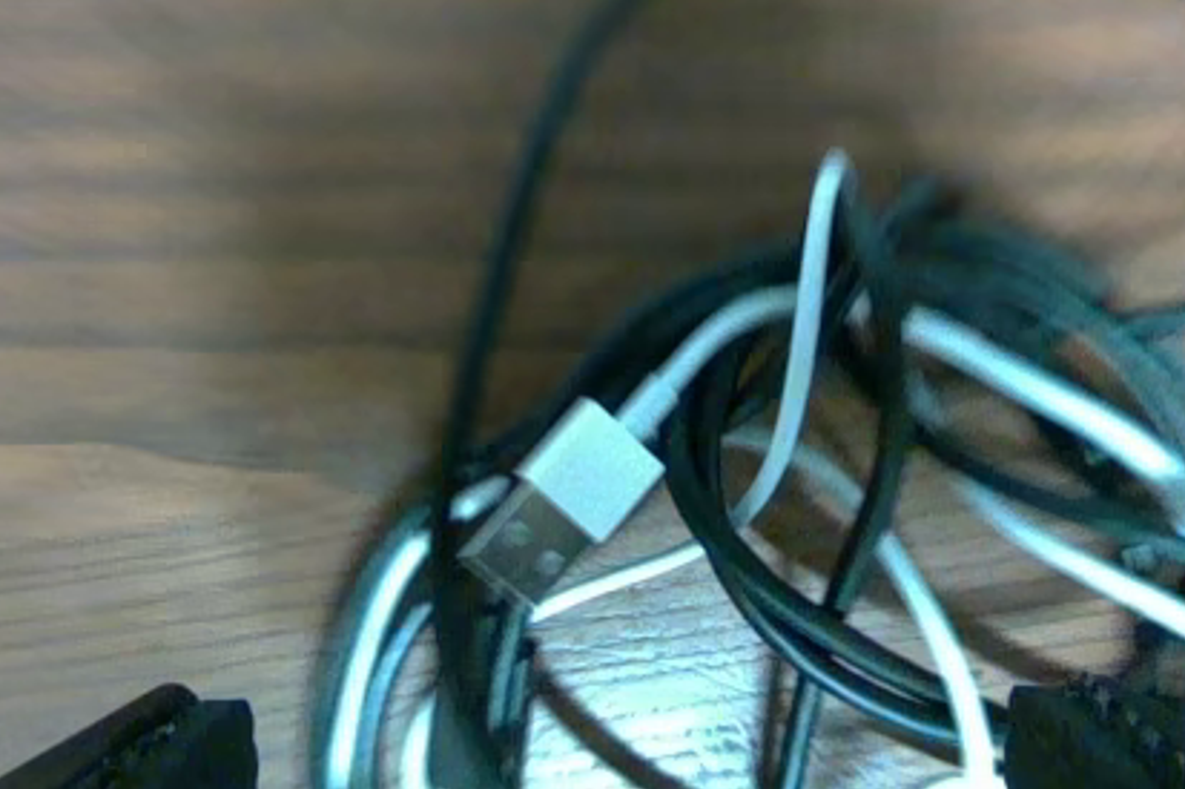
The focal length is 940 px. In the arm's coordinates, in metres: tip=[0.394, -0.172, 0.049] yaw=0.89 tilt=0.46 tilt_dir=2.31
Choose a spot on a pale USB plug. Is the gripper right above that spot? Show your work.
Pale USB plug: at (589, 471)
Going straight down, the gripper lands at: (602, 622)
Offset right in the image ≈ -0.002 m
Offset up in the image ≈ 0.025 m
Image right, in the arm's axes = (cos(yaw), sin(yaw)) = (cos(0.89), sin(0.89)) = (0.629, 0.777)
Image up, in the arm's axes = (-sin(yaw), cos(yaw)) = (-0.777, 0.629)
Move = offset right · image right + offset up · image up = -0.002 · (0.629, 0.777) + 0.025 · (-0.777, 0.629) = (-0.021, 0.014) m
Target = tip + move = (0.394, -0.172) + (-0.021, 0.014) = (0.373, -0.158) m
Length of the move = √((-0.021)² + 0.014²) = 0.025 m
Lined up (within 0.02 m)? 0.025 ≥ 0.02, so no
